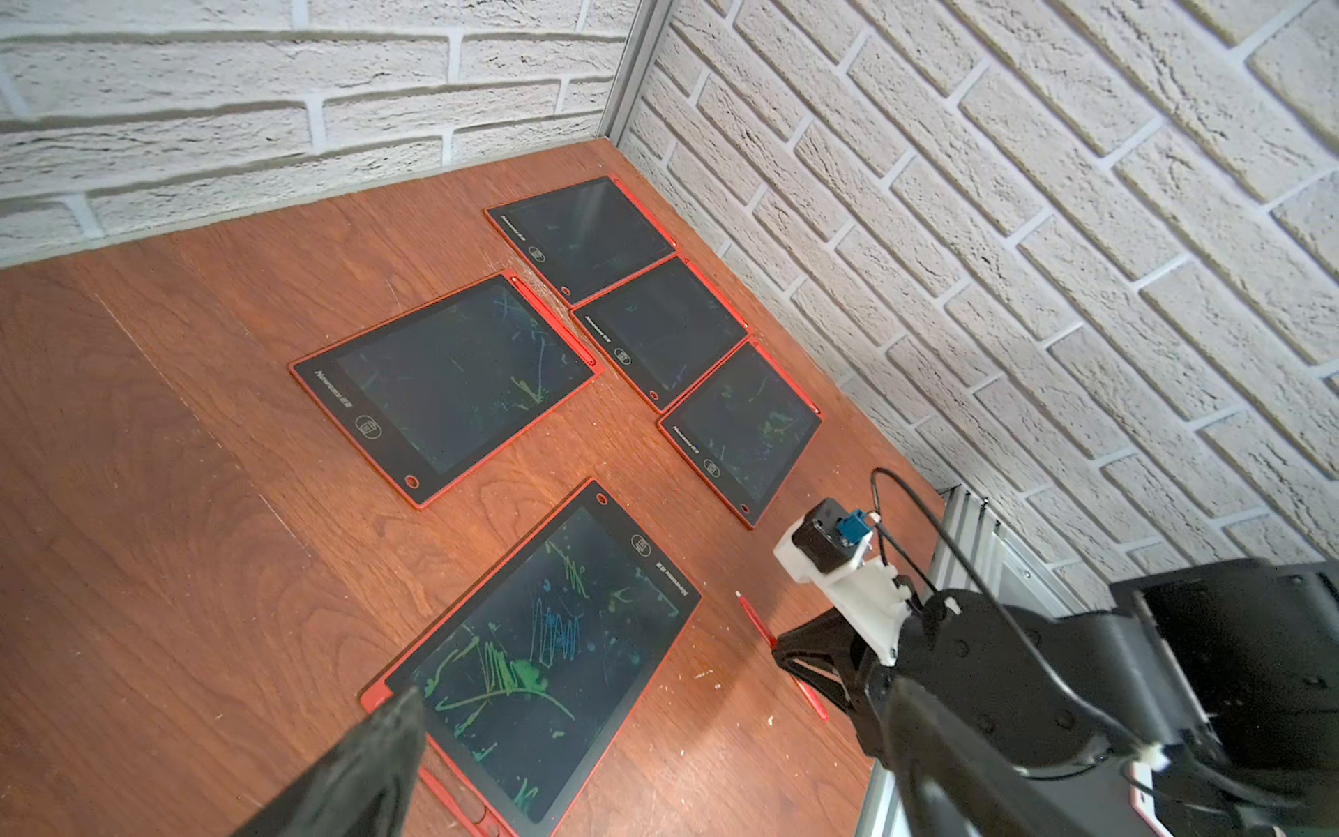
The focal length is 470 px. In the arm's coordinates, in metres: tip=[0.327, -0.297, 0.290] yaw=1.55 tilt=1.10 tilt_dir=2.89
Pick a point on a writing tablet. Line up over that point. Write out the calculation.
Writing tablet: at (532, 669)
Where the gripper would land: (485, 743)
Error right in the picture: about 0.024 m
Error up in the picture: about 0.043 m
Picture right, in the arm's axes = (cos(yaw), sin(yaw)) = (cos(1.55), sin(1.55)) = (0.021, 1.000)
Picture up, in the arm's axes = (-sin(yaw), cos(yaw)) = (-1.000, 0.021)
Move = error right * picture right + error up * picture up = 0.024 * (0.021, 1.000) + 0.043 * (-1.000, 0.021) = (-0.042, 0.025) m
Target = tip + move = (0.327, -0.297) + (-0.042, 0.025) = (0.285, -0.272) m
Length of the move = sqrt((-0.042)^2 + 0.025^2) = 0.049 m
Lined up to begin with (within 0.02 m)? 0.049 >= 0.02, so no
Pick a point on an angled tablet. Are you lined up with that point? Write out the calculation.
Angled tablet: at (741, 425)
Where the gripper would land: (485, 743)
Error right in the picture: about 0.222 m
Error up in the picture: about 0.289 m
Picture right, in the arm's axes = (cos(yaw), sin(yaw)) = (cos(1.55), sin(1.55)) = (0.021, 1.000)
Picture up, in the arm's axes = (-sin(yaw), cos(yaw)) = (-1.000, 0.021)
Move = error right * picture right + error up * picture up = 0.222 * (0.021, 1.000) + 0.289 * (-1.000, 0.021) = (-0.284, 0.228) m
Target = tip + move = (0.327, -0.297) + (-0.284, 0.228) = (0.043, -0.069) m
Length of the move = sqrt((-0.284)^2 + 0.228^2) = 0.364 m
Lined up (within 0.02 m)? 0.364 >= 0.02, so no
